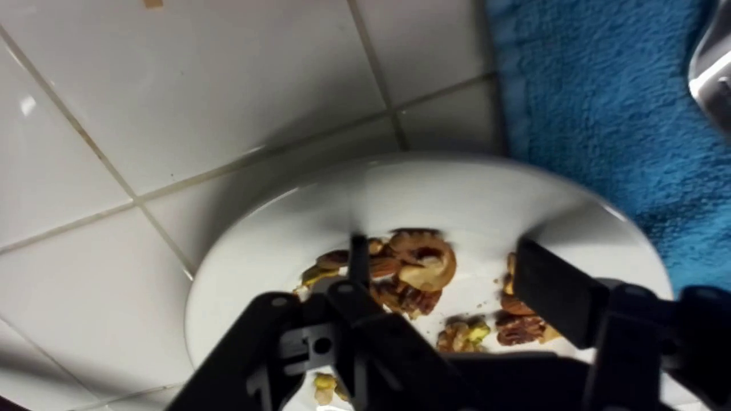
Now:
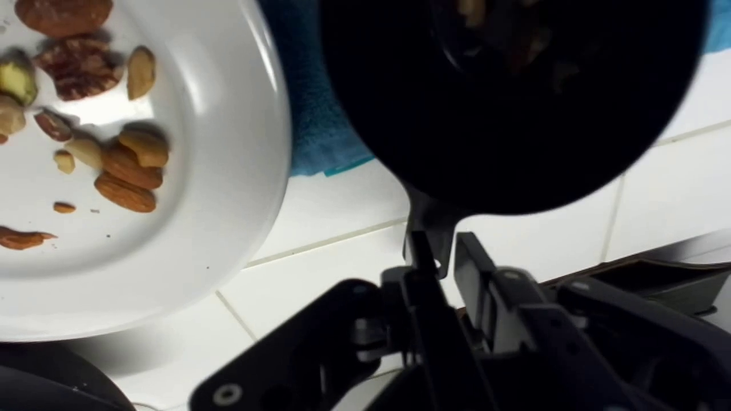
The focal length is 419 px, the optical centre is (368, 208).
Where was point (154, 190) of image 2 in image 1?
hidden
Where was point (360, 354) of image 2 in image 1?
on the gripper
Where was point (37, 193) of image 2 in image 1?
hidden
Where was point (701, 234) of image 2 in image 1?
out of view
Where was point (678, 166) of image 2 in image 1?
out of view
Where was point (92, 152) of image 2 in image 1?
hidden
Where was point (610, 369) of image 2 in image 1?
on the gripper
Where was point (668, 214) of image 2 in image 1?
out of view
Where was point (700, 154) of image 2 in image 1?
out of view
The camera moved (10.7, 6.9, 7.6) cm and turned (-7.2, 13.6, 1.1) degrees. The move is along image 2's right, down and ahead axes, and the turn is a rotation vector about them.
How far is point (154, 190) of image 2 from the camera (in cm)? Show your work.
Same point in image 1: hidden, so can't triangulate
Depth by eye ~ 15.7 cm
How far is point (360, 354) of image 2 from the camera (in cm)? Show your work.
Same point in image 1: it moves with the camera, so can't triangulate
Depth by eye ~ 12.0 cm
